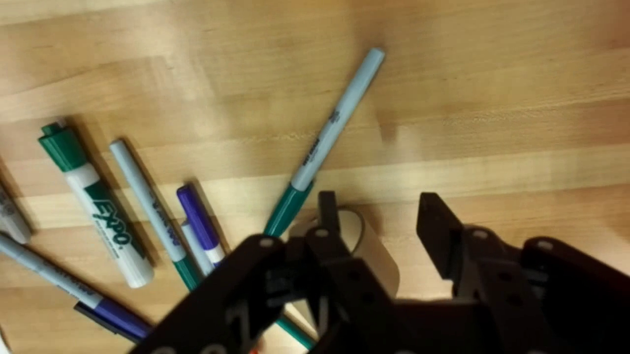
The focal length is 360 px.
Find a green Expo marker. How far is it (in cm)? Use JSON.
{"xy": [60, 143], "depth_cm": 21.2}
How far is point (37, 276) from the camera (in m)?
0.283
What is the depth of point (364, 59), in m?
0.192
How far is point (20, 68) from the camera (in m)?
0.210
